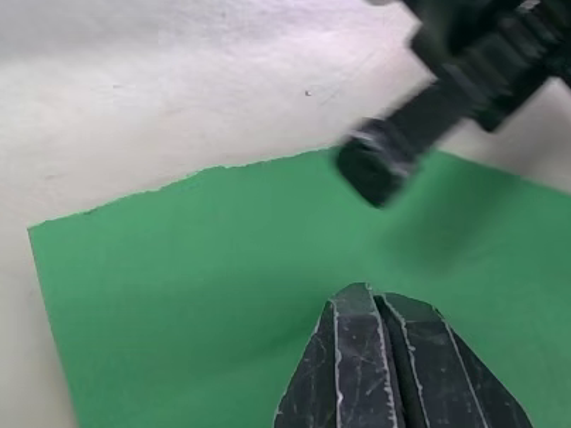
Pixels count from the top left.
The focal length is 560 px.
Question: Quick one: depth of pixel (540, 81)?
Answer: about 0.109 meters

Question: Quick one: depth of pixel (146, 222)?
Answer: about 0.121 meters

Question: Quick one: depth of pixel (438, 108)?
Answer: about 0.100 meters

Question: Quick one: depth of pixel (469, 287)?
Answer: about 0.108 meters

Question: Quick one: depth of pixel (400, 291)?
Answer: about 0.109 meters

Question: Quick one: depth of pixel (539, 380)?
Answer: about 0.095 meters

